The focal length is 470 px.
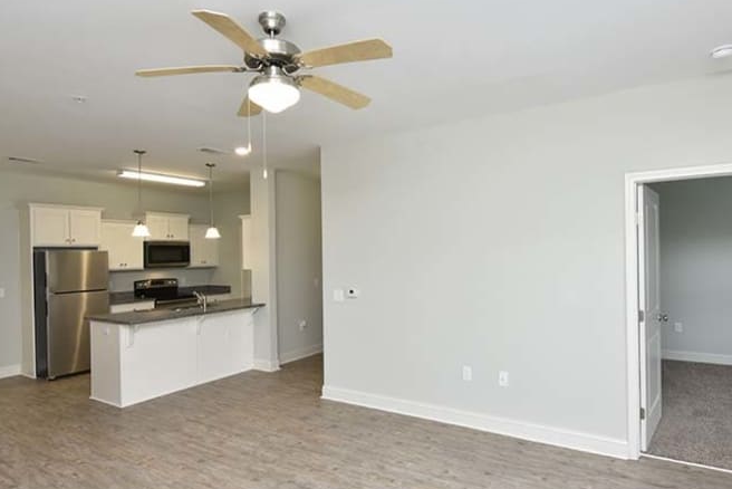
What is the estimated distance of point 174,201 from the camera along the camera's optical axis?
319 inches

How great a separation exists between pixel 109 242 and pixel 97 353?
2330 millimetres

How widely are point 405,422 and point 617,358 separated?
183cm

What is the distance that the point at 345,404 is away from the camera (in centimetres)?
470

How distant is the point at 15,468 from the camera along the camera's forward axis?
3379mm

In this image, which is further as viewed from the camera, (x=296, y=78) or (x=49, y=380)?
(x=49, y=380)

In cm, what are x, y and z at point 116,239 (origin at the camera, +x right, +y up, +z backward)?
(-363, 7, -695)

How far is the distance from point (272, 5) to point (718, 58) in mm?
2583

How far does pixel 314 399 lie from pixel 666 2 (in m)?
4.28

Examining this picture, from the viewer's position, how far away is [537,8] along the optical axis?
2.21 meters

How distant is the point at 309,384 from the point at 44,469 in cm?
262

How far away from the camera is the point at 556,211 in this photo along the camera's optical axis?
3671 mm

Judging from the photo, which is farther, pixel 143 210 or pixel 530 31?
pixel 143 210

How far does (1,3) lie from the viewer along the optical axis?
212 centimetres

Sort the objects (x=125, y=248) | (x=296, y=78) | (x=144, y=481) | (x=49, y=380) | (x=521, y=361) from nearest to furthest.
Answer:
1. (x=296, y=78)
2. (x=144, y=481)
3. (x=521, y=361)
4. (x=49, y=380)
5. (x=125, y=248)

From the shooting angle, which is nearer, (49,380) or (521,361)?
(521,361)

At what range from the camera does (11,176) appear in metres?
6.14

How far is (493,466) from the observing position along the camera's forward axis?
3324 mm

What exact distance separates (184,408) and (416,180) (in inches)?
125

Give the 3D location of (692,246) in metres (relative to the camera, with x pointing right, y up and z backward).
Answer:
(4.32, -0.03, -6.23)

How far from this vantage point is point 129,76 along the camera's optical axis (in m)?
3.02

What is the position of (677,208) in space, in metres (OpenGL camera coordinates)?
(4.18, 0.48, -6.32)

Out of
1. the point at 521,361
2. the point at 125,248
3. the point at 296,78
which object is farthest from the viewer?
the point at 125,248
